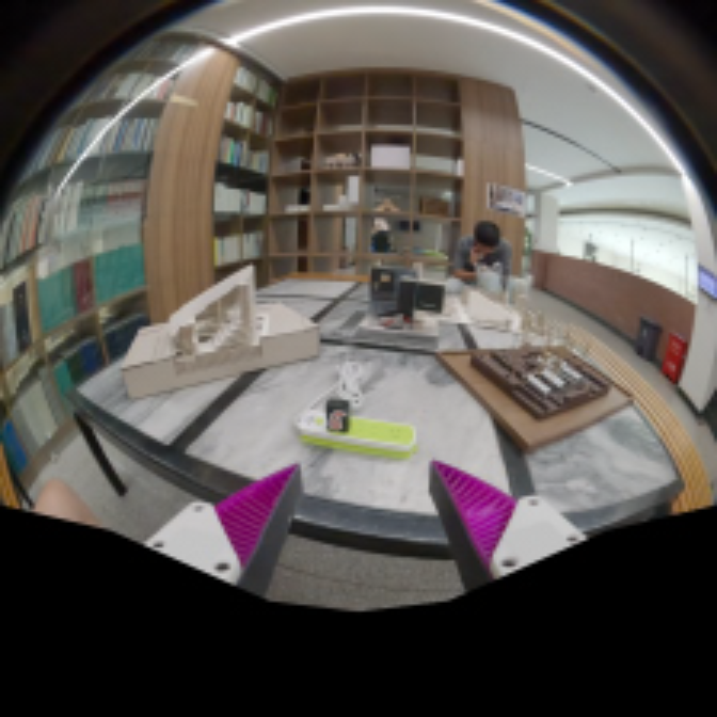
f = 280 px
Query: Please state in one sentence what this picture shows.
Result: The picture shows a wide-angle view from a gripper facing a marble-patterned table that holds models and a power strip, in a room lined with shelves.
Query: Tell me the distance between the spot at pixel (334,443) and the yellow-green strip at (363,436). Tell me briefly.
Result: Close to 0.050 m.
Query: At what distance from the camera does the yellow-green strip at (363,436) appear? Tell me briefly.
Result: That's 0.442 m.
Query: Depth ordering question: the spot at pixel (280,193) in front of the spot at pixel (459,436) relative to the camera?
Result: no
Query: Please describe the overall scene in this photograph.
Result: The photograph shows an indoor room with bookshelves along the left and back and a marble-patterned table in the foreground. On the table are architectural-style models, dark box-like objects and a power strip with a white cord. A person sits in the background, and two magenta-lined gripper fingers extend into view from below.
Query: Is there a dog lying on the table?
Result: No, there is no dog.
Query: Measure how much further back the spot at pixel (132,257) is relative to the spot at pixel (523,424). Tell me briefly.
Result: Something like 0.978 m.
